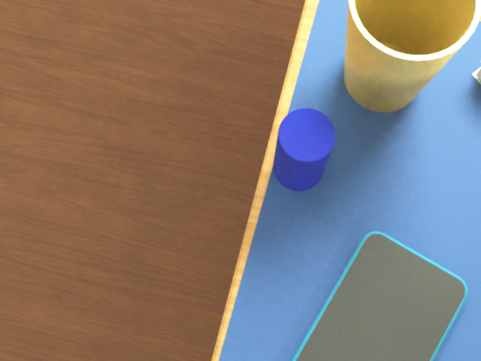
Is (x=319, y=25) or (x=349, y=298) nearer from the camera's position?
(x=349, y=298)

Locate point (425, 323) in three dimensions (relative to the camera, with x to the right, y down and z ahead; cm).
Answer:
(11.5, 8.9, 57.0)

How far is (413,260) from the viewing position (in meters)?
0.581

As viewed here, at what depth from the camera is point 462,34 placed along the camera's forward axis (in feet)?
1.709

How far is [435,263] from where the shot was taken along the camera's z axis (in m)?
0.582

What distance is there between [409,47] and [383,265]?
0.488 ft

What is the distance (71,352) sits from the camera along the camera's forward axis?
127.5 cm

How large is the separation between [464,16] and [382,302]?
7.10 inches

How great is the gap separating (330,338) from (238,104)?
2.745ft

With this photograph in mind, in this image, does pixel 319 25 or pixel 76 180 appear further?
pixel 76 180

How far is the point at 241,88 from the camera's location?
1.382 metres

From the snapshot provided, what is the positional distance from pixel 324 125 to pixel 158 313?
796 mm

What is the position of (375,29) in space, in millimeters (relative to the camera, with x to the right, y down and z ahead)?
(89, -99, 607)

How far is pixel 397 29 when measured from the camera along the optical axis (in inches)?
23.89

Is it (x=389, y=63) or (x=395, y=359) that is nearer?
(x=389, y=63)

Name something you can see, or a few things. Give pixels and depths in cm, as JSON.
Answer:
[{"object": "cylinder", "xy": [303, 149], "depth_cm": 53.9}]

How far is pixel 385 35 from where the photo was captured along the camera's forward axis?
0.616m

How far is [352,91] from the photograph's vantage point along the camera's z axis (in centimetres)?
60.8
